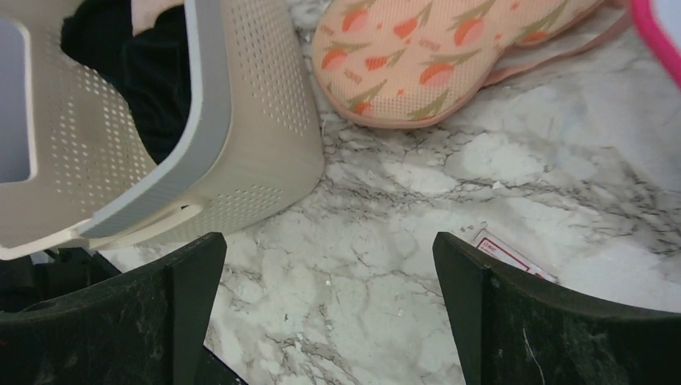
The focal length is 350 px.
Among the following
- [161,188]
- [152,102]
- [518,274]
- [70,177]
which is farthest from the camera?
[70,177]

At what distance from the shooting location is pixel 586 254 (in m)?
0.28

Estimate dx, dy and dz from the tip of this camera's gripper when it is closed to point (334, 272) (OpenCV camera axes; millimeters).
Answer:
(-2, 64, 219)

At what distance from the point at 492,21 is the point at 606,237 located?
0.660 ft

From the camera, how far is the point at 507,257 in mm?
301

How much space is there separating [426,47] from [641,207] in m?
0.22

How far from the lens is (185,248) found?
0.12m

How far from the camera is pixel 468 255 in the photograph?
11.2 centimetres

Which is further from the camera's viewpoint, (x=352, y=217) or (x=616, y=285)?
(x=352, y=217)

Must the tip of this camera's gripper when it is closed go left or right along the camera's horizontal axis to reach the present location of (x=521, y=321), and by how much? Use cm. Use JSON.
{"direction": "right", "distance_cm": 4.7}

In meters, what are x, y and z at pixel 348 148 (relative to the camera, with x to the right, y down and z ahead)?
(0.006, -0.050, 0.379)

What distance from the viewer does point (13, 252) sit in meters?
0.27

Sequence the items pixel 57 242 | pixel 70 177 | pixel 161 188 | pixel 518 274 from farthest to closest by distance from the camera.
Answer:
pixel 70 177 > pixel 57 242 > pixel 161 188 > pixel 518 274

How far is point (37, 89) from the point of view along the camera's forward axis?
1.220 ft

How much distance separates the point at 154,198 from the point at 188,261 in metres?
0.14

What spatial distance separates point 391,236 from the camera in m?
0.35

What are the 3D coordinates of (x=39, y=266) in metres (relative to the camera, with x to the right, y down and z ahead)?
(-0.411, 0.097, 0.465)

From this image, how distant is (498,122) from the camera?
12.58 inches

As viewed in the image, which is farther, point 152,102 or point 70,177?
point 70,177

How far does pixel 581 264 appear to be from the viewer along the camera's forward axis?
28.0 cm

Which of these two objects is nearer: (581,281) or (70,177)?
(581,281)

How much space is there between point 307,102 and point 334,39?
0.07 m

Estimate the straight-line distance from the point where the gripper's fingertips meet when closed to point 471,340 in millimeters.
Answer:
68

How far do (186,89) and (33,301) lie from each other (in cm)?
36.3

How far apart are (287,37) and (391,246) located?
0.24 metres

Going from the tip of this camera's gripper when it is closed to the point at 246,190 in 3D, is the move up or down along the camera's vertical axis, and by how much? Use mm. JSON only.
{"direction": "up", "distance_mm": 22}

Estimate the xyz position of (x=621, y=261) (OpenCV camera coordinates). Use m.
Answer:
(0.218, 0.052, 0.269)
